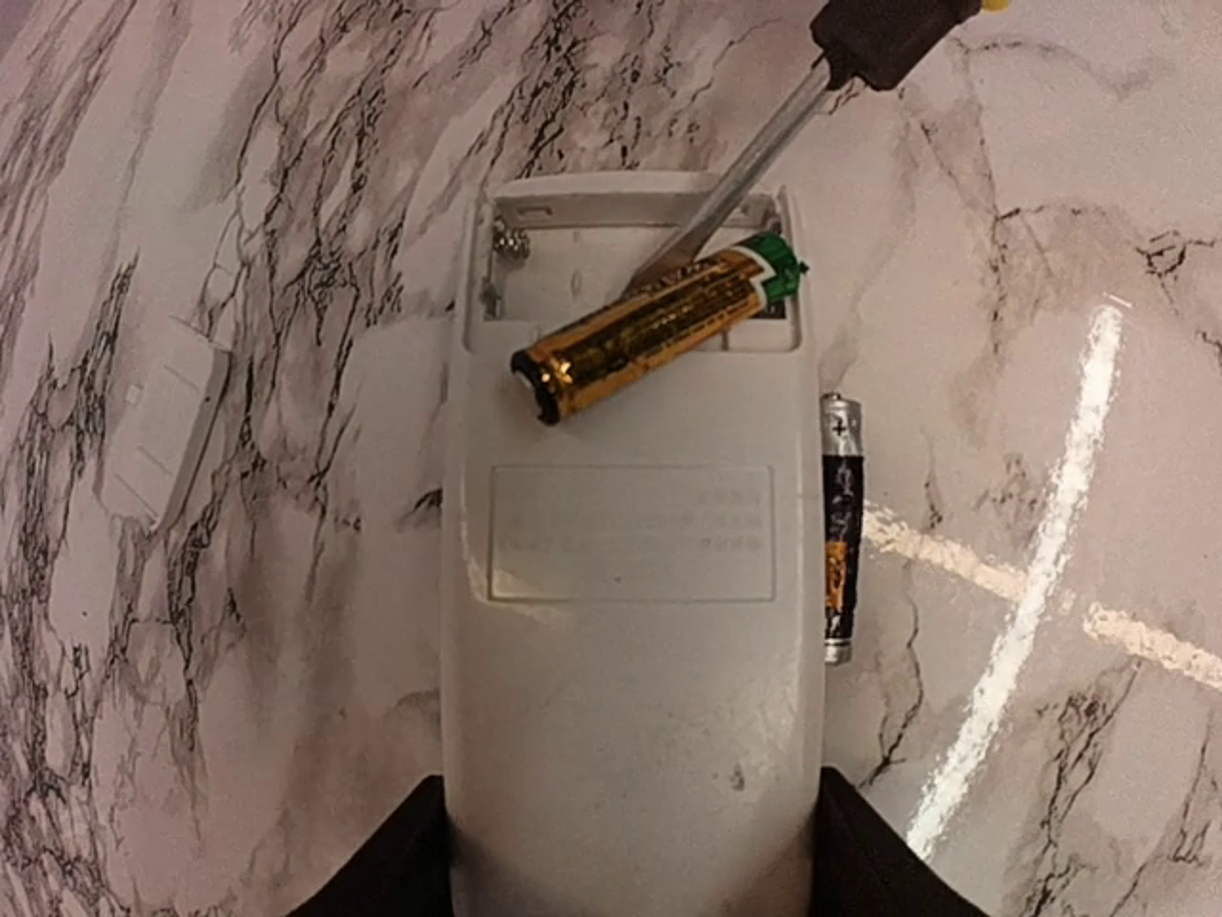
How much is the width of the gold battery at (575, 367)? 1.0 centimetres
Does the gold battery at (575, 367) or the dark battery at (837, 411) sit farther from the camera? The dark battery
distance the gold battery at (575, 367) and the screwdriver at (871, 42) 5.3 centimetres
